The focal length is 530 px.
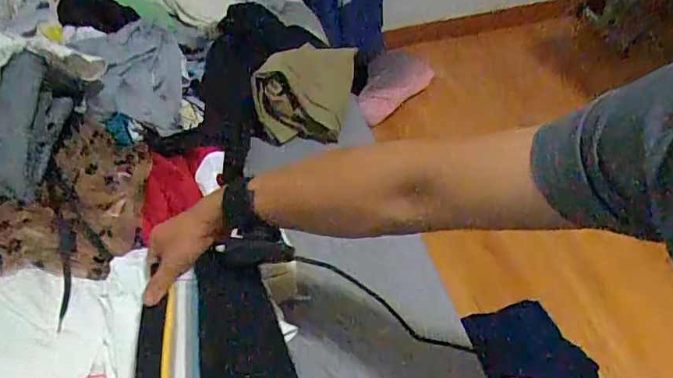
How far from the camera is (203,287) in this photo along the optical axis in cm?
58.9

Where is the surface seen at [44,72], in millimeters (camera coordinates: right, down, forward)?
(-404, -161, 710)

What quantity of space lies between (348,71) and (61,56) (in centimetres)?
42.1

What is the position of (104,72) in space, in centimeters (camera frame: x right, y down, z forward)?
(-35.8, -18.1, 79.9)

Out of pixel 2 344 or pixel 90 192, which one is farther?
pixel 90 192

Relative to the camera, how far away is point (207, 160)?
31.26 inches

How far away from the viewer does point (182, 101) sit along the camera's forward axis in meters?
0.914

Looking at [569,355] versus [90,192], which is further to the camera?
[569,355]

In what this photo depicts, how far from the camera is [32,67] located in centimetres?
69.9

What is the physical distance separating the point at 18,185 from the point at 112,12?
389 millimetres

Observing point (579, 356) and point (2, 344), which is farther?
point (579, 356)

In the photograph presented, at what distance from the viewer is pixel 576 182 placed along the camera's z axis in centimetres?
34.4

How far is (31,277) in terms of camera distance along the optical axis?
65.2 centimetres

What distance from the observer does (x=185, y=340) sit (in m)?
0.578

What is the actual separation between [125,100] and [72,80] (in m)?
0.081

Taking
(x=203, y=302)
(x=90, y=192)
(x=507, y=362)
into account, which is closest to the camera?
(x=203, y=302)

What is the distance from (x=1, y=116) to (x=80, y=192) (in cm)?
14.1

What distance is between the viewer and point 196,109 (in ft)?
3.077

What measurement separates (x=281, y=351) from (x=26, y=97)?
0.483 metres

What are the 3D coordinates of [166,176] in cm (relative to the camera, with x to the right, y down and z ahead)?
(-25.2, -1.9, 77.6)

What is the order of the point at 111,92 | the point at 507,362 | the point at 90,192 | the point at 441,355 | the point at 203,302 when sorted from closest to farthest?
the point at 203,302 → the point at 441,355 → the point at 90,192 → the point at 111,92 → the point at 507,362

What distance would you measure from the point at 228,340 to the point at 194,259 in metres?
0.102

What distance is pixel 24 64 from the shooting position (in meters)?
0.691
